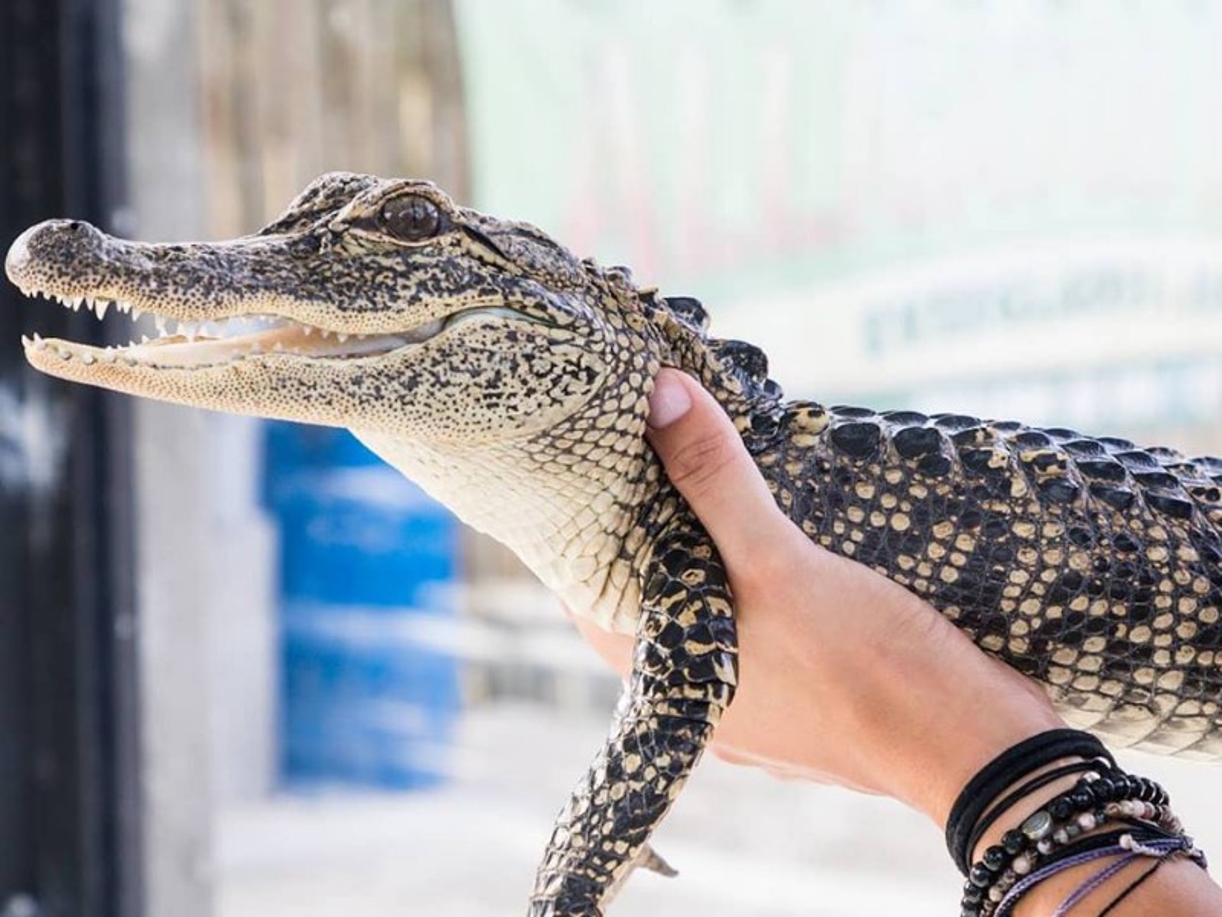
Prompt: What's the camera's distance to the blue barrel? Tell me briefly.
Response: Looks like 433 centimeters.

